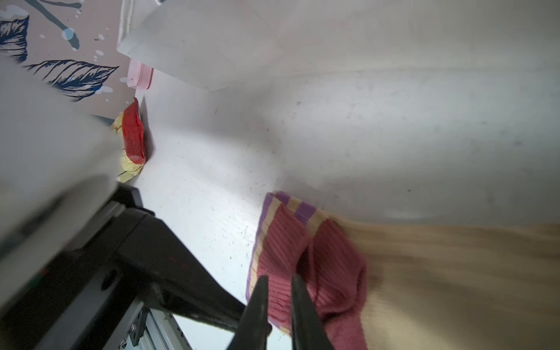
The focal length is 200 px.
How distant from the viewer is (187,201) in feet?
0.916

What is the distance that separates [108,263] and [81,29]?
707 millimetres

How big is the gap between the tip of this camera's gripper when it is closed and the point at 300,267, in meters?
0.035

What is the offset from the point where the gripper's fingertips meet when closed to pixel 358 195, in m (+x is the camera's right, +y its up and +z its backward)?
(0.056, 0.035, -0.041)

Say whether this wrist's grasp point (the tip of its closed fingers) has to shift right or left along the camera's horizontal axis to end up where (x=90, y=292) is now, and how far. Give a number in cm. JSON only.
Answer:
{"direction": "left", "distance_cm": 7.0}

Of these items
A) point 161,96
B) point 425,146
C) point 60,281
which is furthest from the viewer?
point 161,96

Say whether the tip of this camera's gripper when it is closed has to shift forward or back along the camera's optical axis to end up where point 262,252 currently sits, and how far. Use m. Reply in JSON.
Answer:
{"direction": "forward", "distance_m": 0.048}

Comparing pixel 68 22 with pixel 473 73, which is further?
pixel 68 22

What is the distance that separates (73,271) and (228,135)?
7.10 inches

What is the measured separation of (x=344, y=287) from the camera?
113 millimetres

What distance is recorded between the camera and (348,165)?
0.461 feet

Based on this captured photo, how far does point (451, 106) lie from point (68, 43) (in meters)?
0.772

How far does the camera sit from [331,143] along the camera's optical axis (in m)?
0.150

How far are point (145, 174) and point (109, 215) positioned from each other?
382 mm

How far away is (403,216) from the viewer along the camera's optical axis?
0.387 ft

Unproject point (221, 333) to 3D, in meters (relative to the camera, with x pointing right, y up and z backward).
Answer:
(-0.062, -0.164, -0.213)

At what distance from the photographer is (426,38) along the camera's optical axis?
116 millimetres

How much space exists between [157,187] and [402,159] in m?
0.389

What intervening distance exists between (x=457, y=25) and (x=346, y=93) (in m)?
0.064

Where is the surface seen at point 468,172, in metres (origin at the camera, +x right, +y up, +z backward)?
(0.098, 0.000, -0.101)

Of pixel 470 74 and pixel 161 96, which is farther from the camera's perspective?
pixel 161 96

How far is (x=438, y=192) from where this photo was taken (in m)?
0.108

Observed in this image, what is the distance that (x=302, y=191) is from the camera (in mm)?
164

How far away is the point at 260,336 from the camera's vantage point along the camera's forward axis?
6.1cm

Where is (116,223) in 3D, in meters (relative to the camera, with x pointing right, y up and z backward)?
(-0.073, -0.022, -0.088)

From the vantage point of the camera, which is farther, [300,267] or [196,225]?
[196,225]

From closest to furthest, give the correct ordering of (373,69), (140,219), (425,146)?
(140,219) < (425,146) < (373,69)
